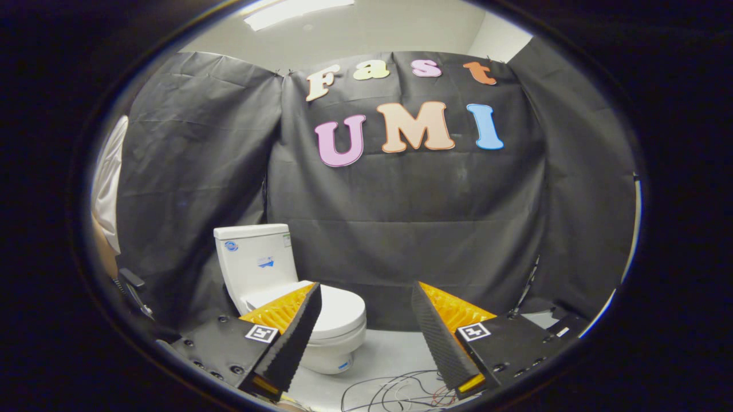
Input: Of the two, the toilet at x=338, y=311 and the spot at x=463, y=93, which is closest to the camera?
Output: the toilet at x=338, y=311
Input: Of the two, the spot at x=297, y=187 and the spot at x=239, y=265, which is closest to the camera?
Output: the spot at x=239, y=265
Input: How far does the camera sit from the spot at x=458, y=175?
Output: roughly 0.766 meters
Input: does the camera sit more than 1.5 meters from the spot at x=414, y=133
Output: no
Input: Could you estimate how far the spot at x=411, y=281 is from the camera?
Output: roughly 0.860 meters
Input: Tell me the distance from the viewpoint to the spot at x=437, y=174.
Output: roughly 0.791 meters
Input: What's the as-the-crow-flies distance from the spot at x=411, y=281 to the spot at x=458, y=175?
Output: roughly 0.624 meters
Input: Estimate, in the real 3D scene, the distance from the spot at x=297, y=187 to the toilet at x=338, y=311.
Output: roughly 0.772 meters
